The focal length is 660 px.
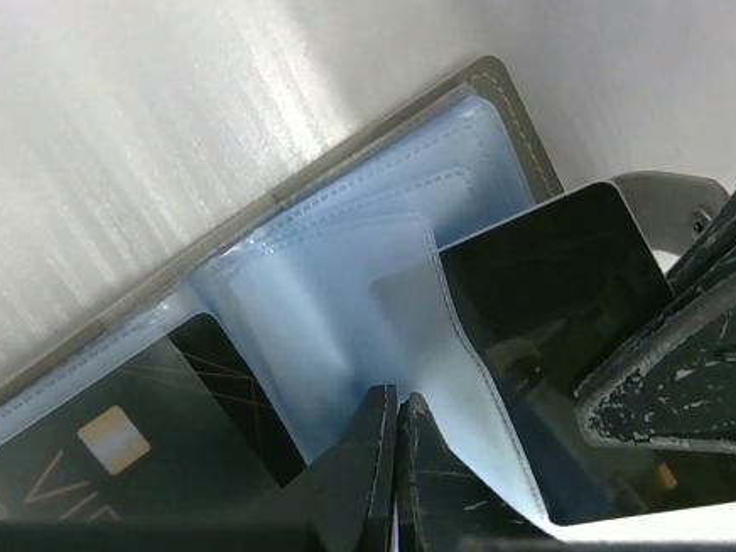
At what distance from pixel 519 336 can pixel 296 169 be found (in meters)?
0.058

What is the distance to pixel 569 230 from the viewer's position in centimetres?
12.3

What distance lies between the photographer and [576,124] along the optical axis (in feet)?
0.531

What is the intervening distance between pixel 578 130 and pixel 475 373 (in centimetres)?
6.7

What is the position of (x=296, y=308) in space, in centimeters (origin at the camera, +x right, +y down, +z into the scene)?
(-1.5, 0.7, 13.5)

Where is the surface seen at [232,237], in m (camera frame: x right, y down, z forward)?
(-0.027, -0.008, 0.136)

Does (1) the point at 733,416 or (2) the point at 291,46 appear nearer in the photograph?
(1) the point at 733,416

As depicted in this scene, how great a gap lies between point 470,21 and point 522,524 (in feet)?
0.369

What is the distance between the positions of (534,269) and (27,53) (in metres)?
0.101

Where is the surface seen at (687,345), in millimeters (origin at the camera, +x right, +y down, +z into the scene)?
(55, 12, 111)

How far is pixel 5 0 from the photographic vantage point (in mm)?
120

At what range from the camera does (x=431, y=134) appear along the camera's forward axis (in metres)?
0.145

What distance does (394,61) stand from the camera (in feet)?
0.475

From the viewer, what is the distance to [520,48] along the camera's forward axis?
0.154 meters

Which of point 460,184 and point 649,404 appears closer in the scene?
point 649,404

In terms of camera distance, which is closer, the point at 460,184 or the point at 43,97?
the point at 43,97

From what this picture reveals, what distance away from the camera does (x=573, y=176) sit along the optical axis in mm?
163

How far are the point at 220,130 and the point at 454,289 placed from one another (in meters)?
0.057

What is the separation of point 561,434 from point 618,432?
0.039 feet

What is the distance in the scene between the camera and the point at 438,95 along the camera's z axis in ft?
0.487

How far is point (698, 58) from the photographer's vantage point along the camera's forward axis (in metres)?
0.171
